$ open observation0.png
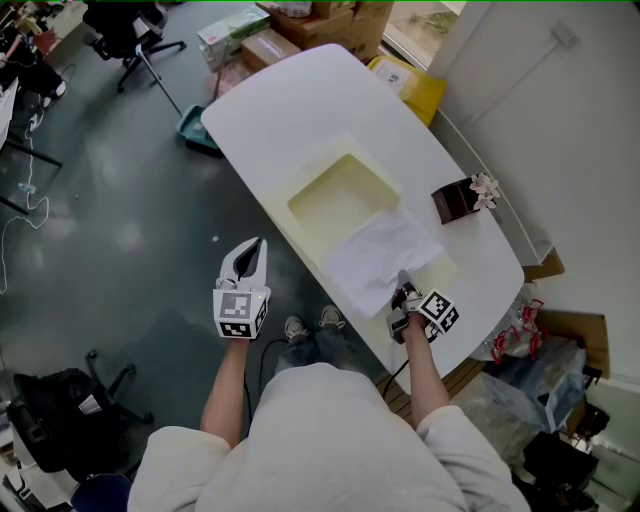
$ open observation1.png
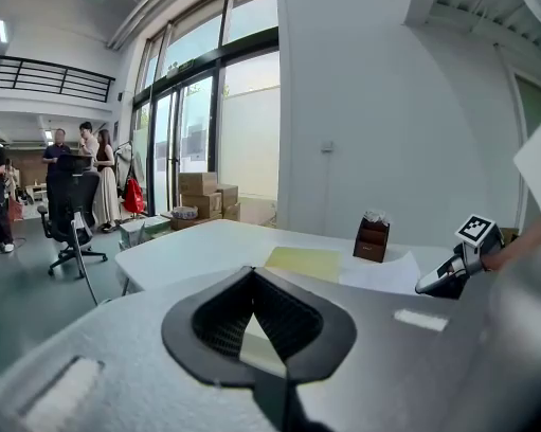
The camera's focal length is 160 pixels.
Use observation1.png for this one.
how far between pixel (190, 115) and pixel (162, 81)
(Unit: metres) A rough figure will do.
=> 1.1
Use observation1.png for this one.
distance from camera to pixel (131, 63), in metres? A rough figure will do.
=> 1.7
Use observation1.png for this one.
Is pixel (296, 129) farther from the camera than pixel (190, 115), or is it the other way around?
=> pixel (190, 115)
